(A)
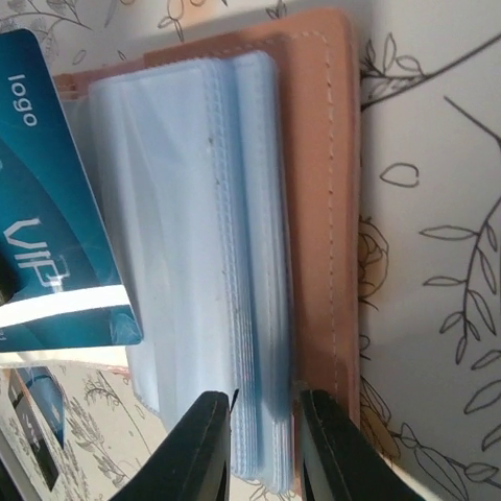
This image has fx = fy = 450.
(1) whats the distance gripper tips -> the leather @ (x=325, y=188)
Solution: 4.9 centimeters
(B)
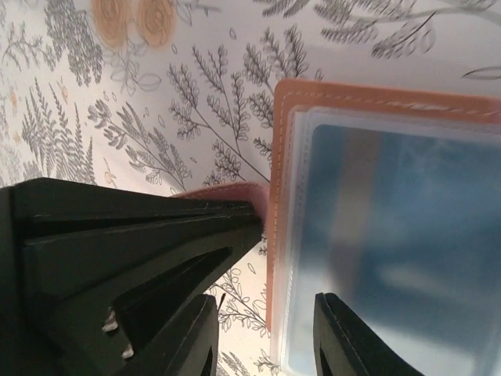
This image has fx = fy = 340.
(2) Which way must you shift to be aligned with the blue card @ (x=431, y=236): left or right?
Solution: right
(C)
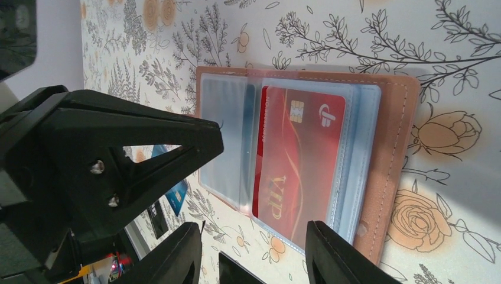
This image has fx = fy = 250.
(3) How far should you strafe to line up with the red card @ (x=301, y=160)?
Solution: 2.3 centimeters right
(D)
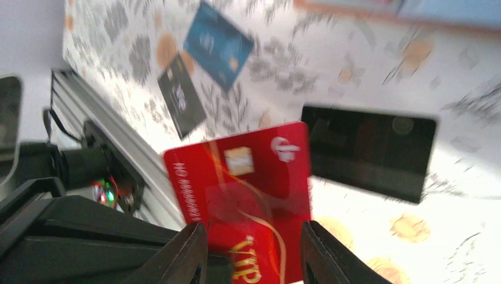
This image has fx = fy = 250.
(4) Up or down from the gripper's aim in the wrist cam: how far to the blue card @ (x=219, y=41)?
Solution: 5.6 centimeters up
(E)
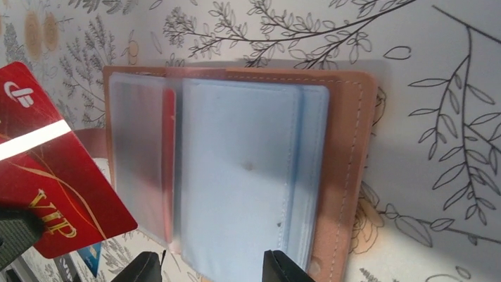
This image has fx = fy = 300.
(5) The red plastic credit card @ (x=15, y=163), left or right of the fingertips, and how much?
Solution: 8.3 centimeters left
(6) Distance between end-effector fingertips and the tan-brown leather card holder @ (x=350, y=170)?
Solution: 5.5 centimeters
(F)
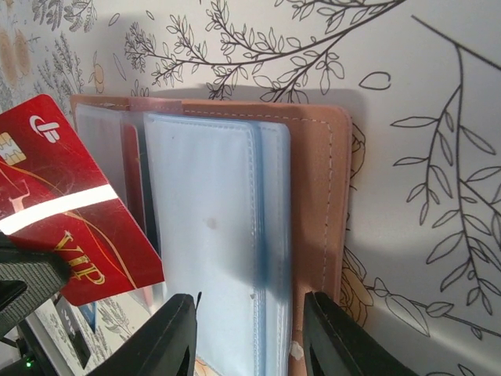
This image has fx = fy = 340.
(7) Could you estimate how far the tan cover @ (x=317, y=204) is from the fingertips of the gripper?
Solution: 3.6 centimeters
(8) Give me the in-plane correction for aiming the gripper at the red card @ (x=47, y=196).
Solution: 7.9 centimeters left; 1.5 centimeters up
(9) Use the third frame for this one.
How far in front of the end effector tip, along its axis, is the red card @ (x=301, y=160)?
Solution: 4.7 centimeters
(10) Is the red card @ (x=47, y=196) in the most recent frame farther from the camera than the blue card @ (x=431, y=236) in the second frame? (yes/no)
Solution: yes
